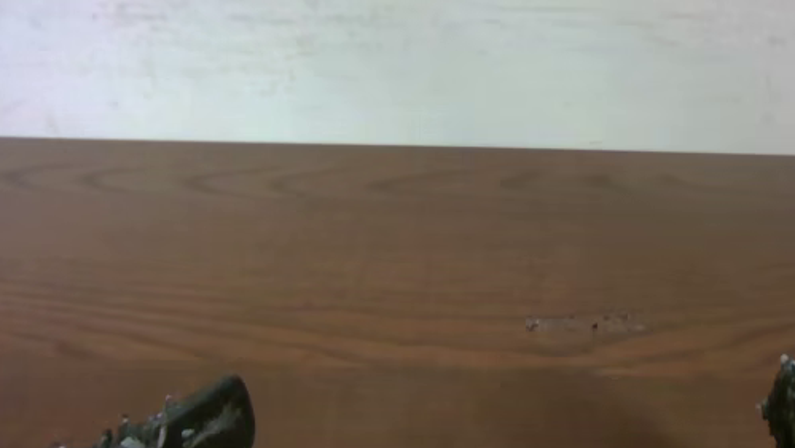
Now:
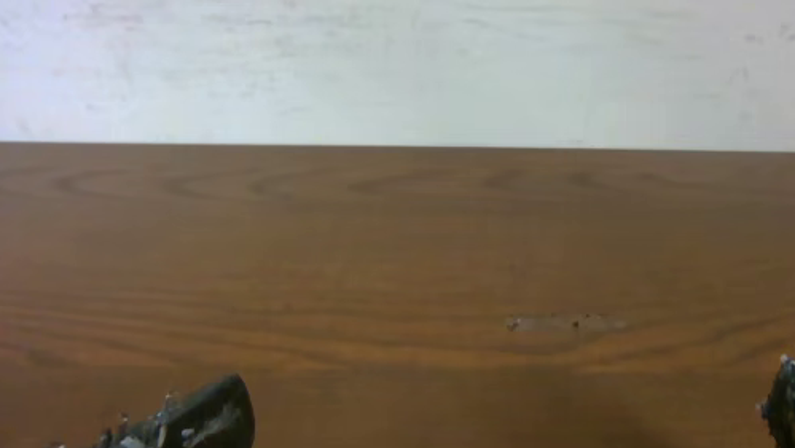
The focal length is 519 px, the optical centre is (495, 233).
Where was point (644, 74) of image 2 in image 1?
[663, 75]
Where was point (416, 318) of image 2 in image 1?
[435, 317]
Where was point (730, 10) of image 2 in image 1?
[752, 12]
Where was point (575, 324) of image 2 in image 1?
[595, 326]
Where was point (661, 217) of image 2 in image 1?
[680, 220]
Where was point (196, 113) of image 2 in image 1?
[218, 111]
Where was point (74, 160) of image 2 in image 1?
[98, 156]
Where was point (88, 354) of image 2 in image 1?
[113, 347]
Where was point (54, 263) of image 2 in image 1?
[80, 257]
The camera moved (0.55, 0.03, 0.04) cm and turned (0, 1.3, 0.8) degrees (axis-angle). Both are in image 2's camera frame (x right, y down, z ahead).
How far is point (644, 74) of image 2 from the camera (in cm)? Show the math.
In image 1: (663, 75)
Lens distortion: small
With the camera's turn undone = (663, 75) rotated by (0, -1.3, -0.8) degrees = (648, 74)
Shift in x = 648 - 644 = 4 px, too small to triangulate
Depth by eye ≈ 56.3 cm
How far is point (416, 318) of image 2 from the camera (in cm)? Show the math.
In image 1: (435, 317)
Lens distortion: small
With the camera's turn undone = (435, 317) rotated by (0, -1.3, -0.8) degrees = (424, 318)
Shift in x = 424 - 416 = 8 px, too small to triangulate
Depth by eye ≈ 35.6 cm
